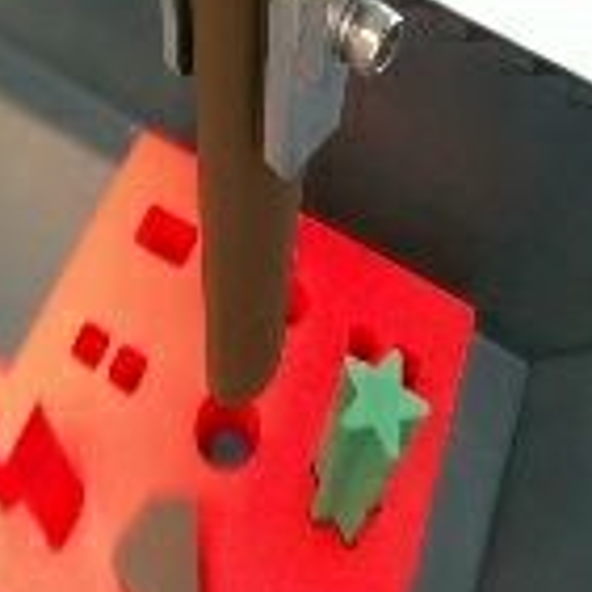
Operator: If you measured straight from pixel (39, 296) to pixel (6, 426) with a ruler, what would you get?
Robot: 19.8 centimetres
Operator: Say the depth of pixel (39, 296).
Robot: 43.1 centimetres
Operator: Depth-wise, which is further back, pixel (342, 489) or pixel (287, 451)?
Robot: pixel (287, 451)
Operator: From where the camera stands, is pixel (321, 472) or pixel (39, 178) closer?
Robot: pixel (321, 472)
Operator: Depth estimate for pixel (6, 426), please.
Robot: 24.7 centimetres
